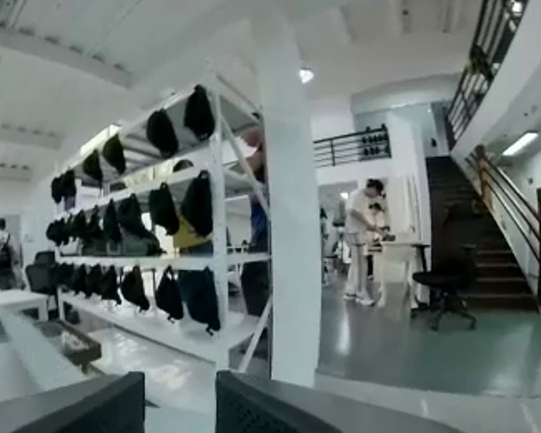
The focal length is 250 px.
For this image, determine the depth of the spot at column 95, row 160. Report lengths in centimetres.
roughly 143.5cm
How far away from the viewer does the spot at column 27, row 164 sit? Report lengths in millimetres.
roughly 3262mm
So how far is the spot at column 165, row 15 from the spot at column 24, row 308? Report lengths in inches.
roughly 95.8in
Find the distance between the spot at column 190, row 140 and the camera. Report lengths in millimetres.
roughly 1634mm
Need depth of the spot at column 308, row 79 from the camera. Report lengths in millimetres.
roughly 6231mm
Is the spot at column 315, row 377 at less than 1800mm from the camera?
yes
